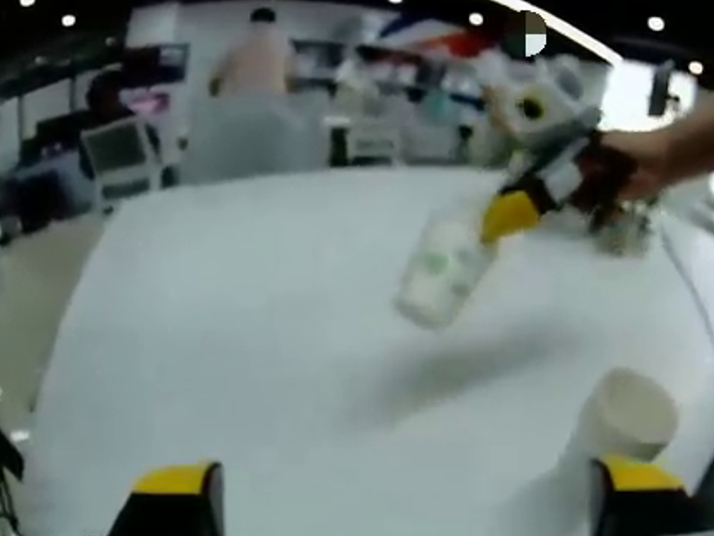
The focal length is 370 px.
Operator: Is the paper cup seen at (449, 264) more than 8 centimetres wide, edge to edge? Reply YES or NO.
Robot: NO.
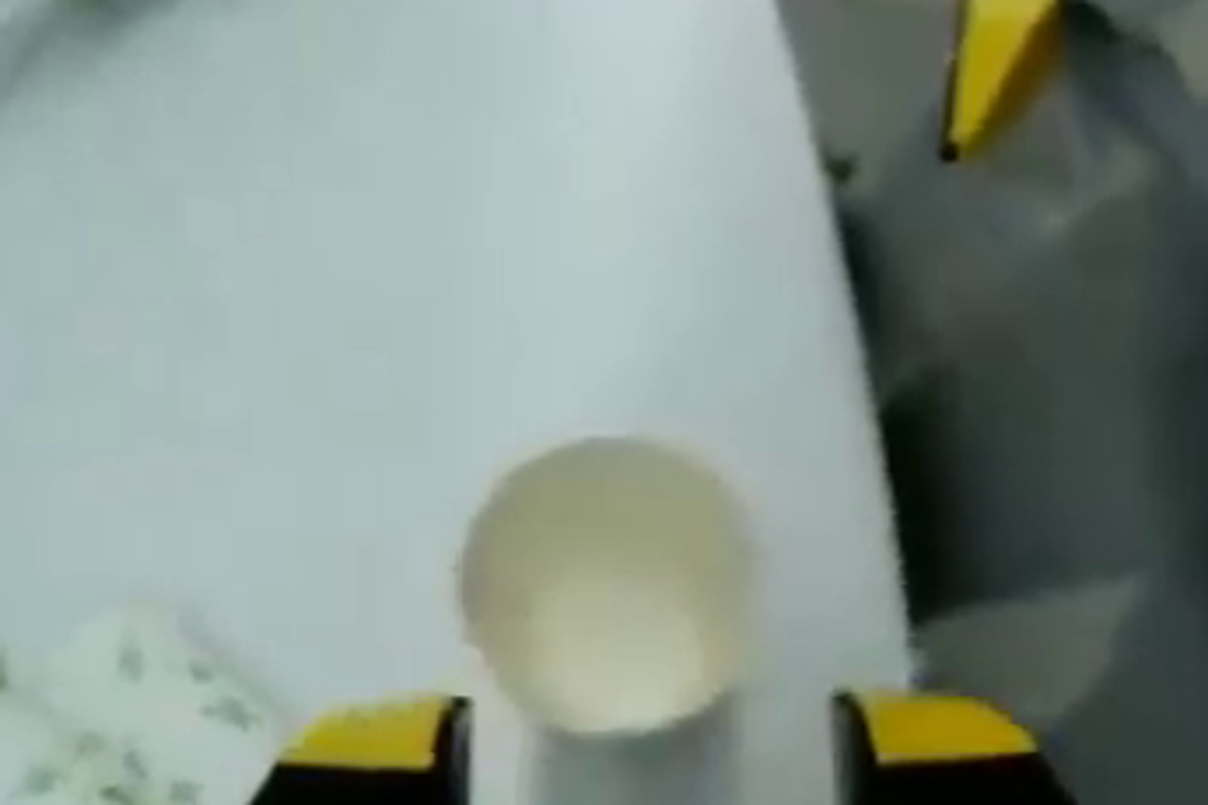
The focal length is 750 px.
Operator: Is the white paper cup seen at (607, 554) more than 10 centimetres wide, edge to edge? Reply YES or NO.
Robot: NO.
